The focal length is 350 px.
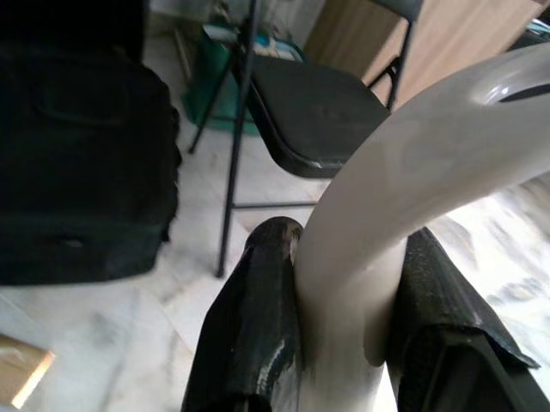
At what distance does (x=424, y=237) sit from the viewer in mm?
67

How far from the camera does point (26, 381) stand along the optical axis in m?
0.573

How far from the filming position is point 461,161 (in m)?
0.063

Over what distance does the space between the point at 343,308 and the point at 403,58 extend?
907mm

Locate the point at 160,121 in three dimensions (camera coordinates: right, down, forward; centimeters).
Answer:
(-25.3, -17.4, 75.4)

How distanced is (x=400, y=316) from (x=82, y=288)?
0.793m

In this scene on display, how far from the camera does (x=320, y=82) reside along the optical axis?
79.5 cm

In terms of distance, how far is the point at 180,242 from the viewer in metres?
0.843

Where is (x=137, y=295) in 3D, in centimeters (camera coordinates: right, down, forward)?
(-29.8, 20.5, 74.2)

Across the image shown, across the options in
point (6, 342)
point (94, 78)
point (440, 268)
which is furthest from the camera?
point (94, 78)

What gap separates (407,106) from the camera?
68mm

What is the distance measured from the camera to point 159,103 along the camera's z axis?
2.565 feet

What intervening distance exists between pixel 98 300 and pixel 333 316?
0.771 m

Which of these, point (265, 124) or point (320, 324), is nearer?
point (320, 324)

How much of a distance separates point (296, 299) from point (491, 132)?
0.047 m

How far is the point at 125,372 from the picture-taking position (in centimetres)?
64.9

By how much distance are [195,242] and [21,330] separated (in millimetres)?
377

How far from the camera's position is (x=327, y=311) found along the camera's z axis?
2.51 inches

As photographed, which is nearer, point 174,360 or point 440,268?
point 440,268

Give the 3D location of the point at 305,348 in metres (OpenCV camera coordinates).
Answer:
(0.006, 0.029, 0.068)

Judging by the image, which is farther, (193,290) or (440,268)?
(193,290)

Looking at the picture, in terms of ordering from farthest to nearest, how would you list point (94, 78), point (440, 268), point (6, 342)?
point (94, 78)
point (6, 342)
point (440, 268)
